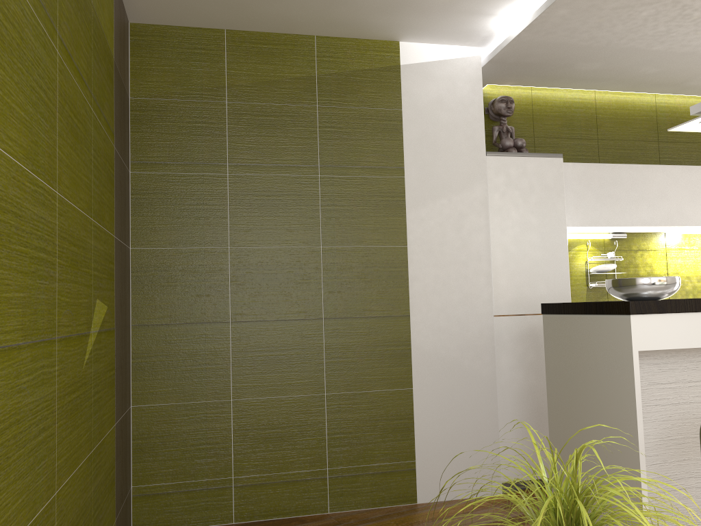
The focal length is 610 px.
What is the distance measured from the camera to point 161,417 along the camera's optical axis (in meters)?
3.24

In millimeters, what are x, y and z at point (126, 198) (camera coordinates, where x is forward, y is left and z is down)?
(3141, 1160, -331)

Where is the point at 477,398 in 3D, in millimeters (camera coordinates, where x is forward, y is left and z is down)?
(3639, -761, 810)

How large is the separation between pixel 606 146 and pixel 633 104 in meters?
0.41

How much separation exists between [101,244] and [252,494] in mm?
1665

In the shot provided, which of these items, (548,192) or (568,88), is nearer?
(548,192)

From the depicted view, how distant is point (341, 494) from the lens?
134 inches

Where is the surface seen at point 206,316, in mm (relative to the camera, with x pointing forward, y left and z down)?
(3327, 790, 291)

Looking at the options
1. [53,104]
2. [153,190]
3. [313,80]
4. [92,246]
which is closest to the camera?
[53,104]

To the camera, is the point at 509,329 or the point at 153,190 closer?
the point at 153,190

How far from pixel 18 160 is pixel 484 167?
113 inches

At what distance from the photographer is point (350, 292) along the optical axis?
11.5 feet

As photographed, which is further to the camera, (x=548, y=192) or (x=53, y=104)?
(x=548, y=192)

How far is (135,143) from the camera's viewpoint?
131 inches

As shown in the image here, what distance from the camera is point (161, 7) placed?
3199mm

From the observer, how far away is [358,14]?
3.35m

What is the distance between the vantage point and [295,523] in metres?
3.25

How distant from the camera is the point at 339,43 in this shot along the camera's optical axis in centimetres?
362

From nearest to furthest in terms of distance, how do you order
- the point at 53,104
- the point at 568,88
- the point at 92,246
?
1. the point at 53,104
2. the point at 92,246
3. the point at 568,88

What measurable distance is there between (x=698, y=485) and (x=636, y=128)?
287cm

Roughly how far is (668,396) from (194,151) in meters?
2.65

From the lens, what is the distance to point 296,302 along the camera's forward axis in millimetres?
3442

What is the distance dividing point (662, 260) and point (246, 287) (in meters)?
3.14
